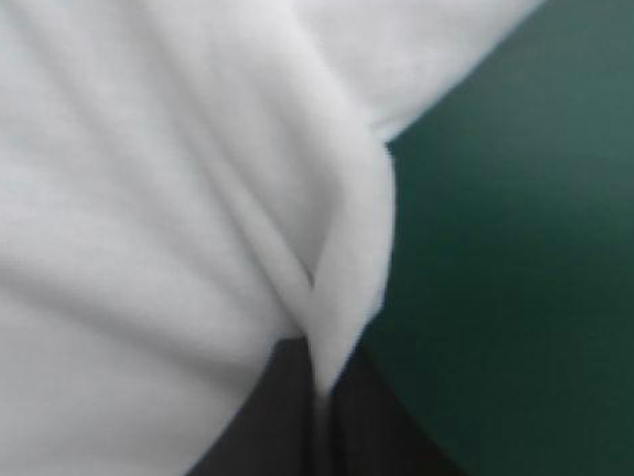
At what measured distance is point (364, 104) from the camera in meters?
0.108

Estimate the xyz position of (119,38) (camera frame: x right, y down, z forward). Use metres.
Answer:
(-0.032, -0.032, 0.107)

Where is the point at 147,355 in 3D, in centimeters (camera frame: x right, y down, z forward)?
(-3.2, 2.2, 12.6)

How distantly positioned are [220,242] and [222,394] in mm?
31

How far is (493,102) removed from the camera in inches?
4.21

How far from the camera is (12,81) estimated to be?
0.110 meters

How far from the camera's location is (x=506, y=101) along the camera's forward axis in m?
0.107

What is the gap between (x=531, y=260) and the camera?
117 millimetres

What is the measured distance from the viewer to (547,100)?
106mm

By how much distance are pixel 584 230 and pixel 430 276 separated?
27 mm

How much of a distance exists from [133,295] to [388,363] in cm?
4.9

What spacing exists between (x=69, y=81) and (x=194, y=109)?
21mm

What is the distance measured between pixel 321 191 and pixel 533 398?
2.26 inches

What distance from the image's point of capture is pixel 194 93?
107 mm

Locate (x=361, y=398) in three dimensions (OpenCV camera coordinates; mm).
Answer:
(6, 23, 96)

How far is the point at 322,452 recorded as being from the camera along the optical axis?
0.108 metres

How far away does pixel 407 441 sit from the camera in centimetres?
8.5

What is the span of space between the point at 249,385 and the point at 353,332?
0.027m
